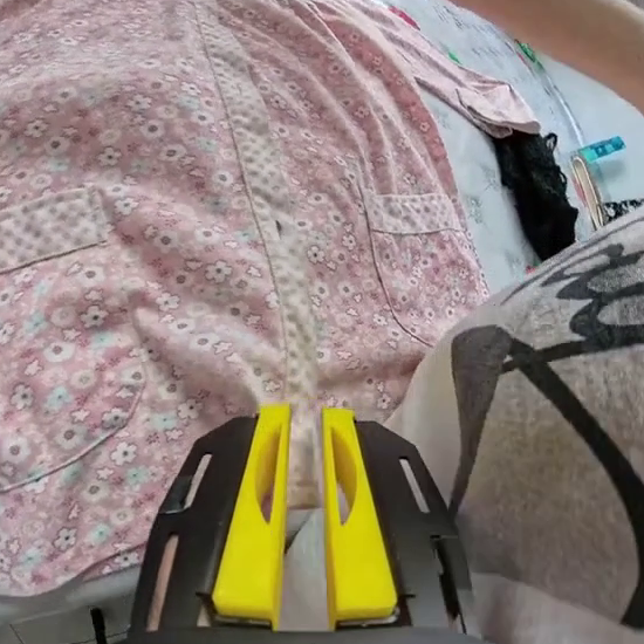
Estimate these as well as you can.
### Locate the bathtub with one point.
No bathtub in view, so I can't say.

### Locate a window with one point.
There isn't a window in this view.

